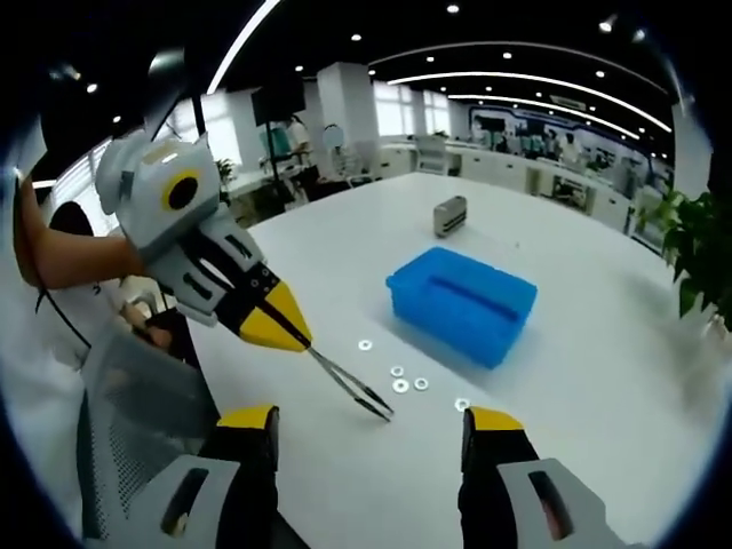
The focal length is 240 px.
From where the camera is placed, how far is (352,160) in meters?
2.065

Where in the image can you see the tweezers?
[349, 387]

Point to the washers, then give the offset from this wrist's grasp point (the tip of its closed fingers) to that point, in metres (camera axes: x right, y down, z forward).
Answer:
(400, 386), offset (0.029, 0.035, 0.111)

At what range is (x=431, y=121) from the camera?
16.101 feet

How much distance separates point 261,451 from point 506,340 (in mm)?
219

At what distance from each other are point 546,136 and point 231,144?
6.168 metres

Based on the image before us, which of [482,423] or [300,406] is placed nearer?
[482,423]

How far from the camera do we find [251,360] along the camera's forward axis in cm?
27.5

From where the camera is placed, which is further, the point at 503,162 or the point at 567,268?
the point at 503,162

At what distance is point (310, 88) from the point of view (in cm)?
336.6

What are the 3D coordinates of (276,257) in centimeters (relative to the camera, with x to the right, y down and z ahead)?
(-19.9, -7.5, 49.0)

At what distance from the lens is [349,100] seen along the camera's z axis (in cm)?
310.6

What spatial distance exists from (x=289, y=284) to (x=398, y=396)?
0.887 feet

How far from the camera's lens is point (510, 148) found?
12.667 ft

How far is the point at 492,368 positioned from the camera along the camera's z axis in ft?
0.766

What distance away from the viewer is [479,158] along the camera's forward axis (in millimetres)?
2156

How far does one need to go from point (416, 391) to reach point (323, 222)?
526mm

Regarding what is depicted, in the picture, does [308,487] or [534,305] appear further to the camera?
[534,305]

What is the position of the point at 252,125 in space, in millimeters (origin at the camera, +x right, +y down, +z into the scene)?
(-2097, -3010, 3196)
